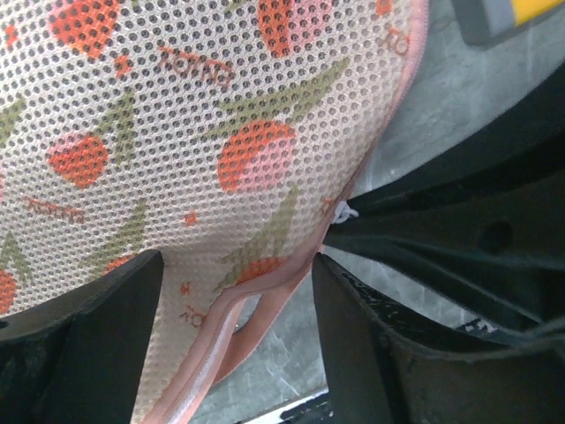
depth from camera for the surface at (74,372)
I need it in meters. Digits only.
0.073
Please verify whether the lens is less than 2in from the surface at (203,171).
nope
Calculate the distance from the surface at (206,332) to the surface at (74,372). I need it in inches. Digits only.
3.1
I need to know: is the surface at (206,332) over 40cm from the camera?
nope
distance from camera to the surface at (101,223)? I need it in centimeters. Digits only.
13.8
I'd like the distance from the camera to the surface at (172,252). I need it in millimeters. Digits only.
143
